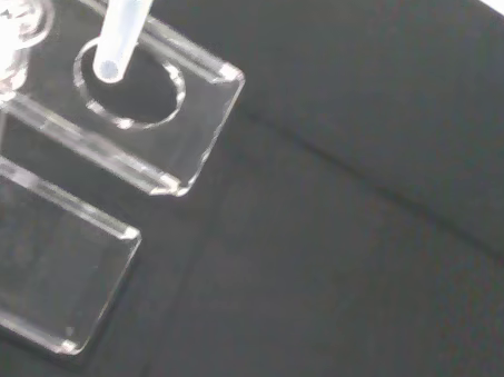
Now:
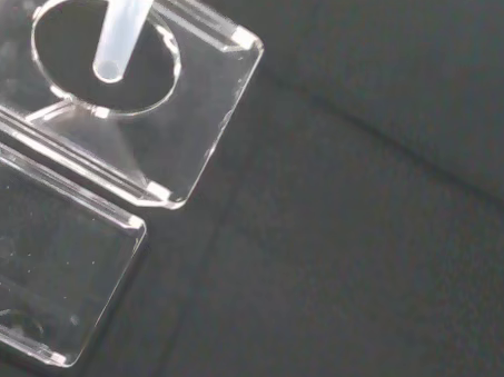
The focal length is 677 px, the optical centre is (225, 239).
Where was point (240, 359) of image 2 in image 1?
[222, 351]
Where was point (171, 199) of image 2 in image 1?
[179, 186]
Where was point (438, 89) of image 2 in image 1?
[388, 126]
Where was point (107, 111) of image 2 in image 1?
[128, 124]
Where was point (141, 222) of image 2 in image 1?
[136, 233]
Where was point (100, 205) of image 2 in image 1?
[100, 219]
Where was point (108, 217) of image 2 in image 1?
[106, 229]
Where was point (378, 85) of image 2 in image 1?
[336, 121]
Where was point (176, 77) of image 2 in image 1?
[179, 101]
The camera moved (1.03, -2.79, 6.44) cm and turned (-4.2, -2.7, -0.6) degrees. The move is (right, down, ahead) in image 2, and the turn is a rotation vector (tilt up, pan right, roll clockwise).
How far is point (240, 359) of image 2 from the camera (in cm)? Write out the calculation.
Same point in image 1: (222, 351)
Lens distortion: small
Corrected for the turn = (222, 351) rotated by (4.2, 2.7, 0.6) degrees = (253, 301)
Shift in y = 301 − 359 = -58 px
Pixels from centre = 301 − 239 = 62 px
Depth = (focal length × move down − pixels from centre × move ahead) / shift = (677 × (-2.79) − 62 × 6.44) / (-58) = (-1888.83 − 399.28) / (-58) = -2288.11 / (-58) = 39.5 cm
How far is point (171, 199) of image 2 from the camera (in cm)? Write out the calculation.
Same point in image 1: (179, 186)
Lens distortion: small
Corrected for the turn = (179, 186) rotated by (4.2, 2.7, 0.6) degrees = (212, 136)
Shift in y = 136 − 199 = -63 px
Pixels from centre = 136 − 239 = -103 px
Depth = (focal length × move down − pixels from centre × move ahead) / shift = (677 × (-2.79) − (-103) × 6.44) / (-63) = (-1888.83 − (-663.32)) / (-63) = -1225.51 / (-63) = 19.5 cm
